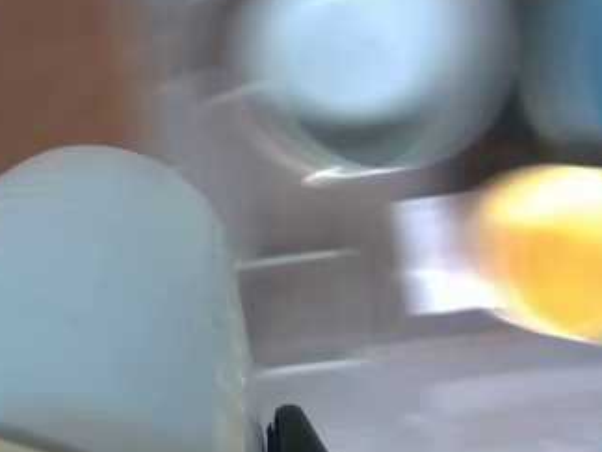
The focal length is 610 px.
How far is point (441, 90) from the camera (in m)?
0.35
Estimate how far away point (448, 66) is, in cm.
34.8
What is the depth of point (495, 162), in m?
0.37
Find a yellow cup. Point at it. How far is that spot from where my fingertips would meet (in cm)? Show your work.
Where the fingertips would meet: pixel (240, 436), depth: about 9.5 cm
Yellow cup: pixel (586, 255), depth: about 25.8 cm
Ahead = object depth - fingertip depth = 25.8 - 9.5 = 16.3 cm
Right of the fingertips: about 14.7 cm
Down from the fingertips: about -1.9 cm
Straight-line distance = sqrt(ahead^2 + right^2 + down^2) = sqrt(16.3^2 + 14.7^2 + (-1.9)^2) = 22.0 cm
